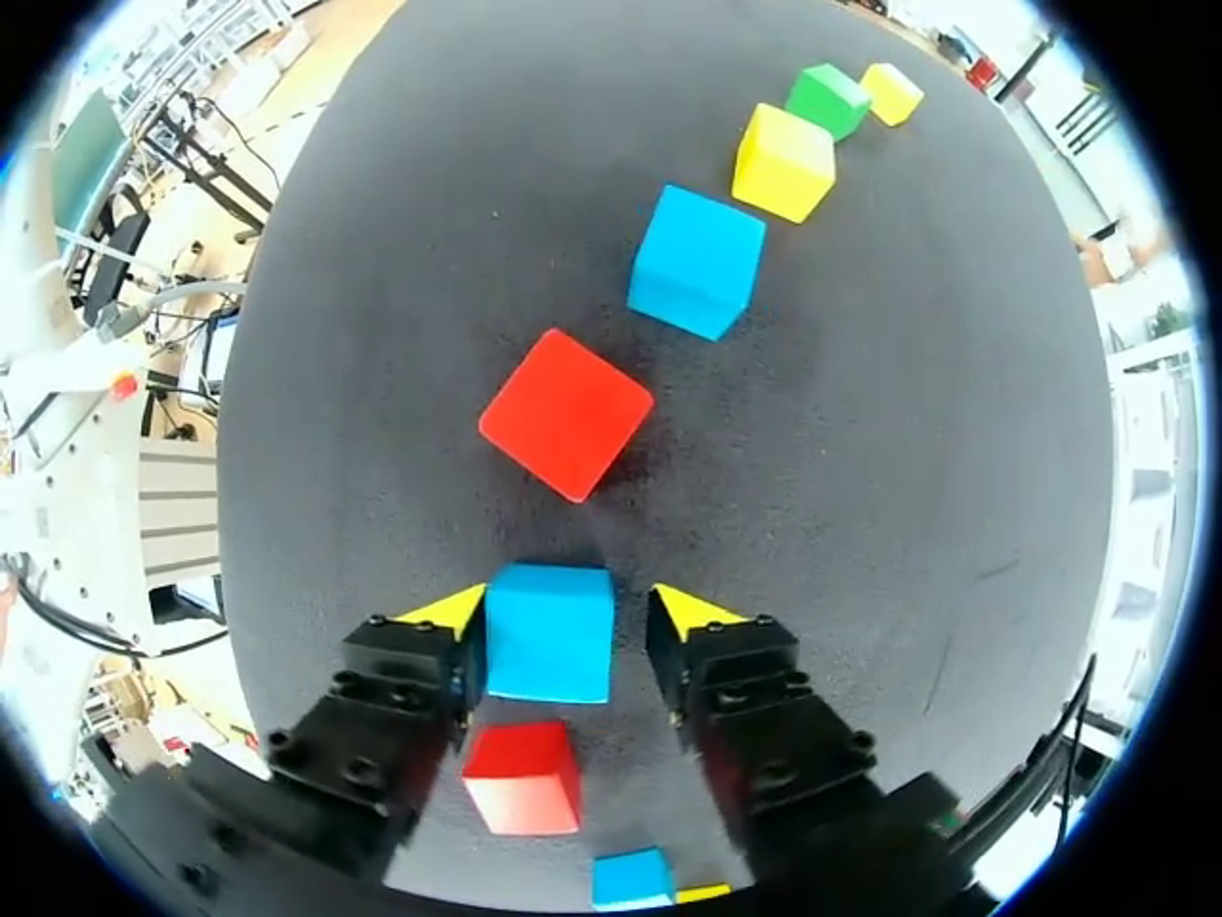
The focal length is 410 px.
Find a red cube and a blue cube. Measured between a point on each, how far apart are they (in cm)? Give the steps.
Red cube: at (568, 415), depth: about 8.8 cm
Blue cube: at (552, 633), depth: about 8.5 cm
Difference in the image plane: about 4.9 cm
Depth difference = 8.8 - 8.5 = 0.3 cm
Straight-line distance = sqrt(difference in the image plane^2 + depth difference^2) = sqrt(4.9^2 + 0.3^2) = 4.9 cm
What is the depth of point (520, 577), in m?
0.097
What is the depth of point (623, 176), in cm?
12.3
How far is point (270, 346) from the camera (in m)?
0.124
